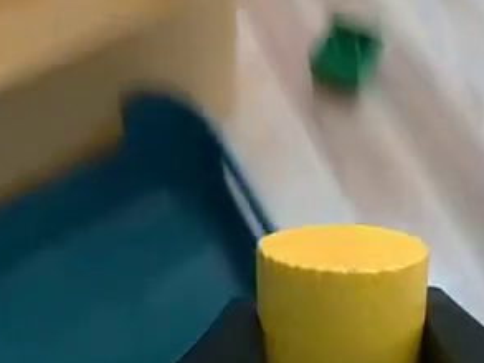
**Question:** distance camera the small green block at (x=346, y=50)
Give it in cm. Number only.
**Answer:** 31

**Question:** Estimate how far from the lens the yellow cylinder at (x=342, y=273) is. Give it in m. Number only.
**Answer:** 0.08

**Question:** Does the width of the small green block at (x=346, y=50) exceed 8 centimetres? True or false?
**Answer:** false

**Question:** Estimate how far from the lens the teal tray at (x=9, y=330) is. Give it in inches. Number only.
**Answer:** 11

